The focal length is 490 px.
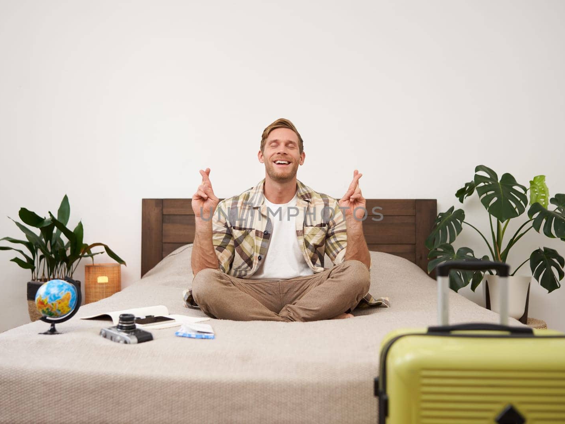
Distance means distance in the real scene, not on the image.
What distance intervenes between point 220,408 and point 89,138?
229 cm

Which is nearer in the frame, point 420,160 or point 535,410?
point 535,410

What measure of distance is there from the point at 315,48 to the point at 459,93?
35.2 inches

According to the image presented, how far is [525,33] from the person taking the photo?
2.85 m

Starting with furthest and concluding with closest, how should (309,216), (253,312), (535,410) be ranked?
(309,216) → (253,312) → (535,410)

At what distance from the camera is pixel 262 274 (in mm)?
2004

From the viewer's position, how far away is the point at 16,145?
2.94 meters

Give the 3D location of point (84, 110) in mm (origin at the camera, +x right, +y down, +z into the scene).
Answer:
(-1185, -606, 2941)

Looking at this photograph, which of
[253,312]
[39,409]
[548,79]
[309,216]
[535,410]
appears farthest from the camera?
[548,79]

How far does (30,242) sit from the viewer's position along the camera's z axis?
263cm

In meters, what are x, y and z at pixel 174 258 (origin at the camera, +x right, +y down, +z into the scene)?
(-0.58, 0.25, 2.67)

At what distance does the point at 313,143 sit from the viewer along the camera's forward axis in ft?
9.44

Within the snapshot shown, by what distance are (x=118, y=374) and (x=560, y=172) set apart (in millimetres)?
2707

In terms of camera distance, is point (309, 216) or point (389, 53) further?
point (389, 53)

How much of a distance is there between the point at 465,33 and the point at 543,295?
1.60m

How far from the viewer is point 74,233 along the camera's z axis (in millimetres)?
2655

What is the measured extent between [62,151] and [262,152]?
4.72ft

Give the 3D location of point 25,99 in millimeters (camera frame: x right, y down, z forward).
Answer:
(-1539, -676, 2951)

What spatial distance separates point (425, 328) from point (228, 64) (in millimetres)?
2362

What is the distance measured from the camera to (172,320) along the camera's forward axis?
1.54m

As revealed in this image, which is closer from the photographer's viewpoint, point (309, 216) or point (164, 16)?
point (309, 216)

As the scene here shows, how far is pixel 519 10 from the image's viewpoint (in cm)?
285

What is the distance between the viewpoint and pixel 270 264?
2011mm
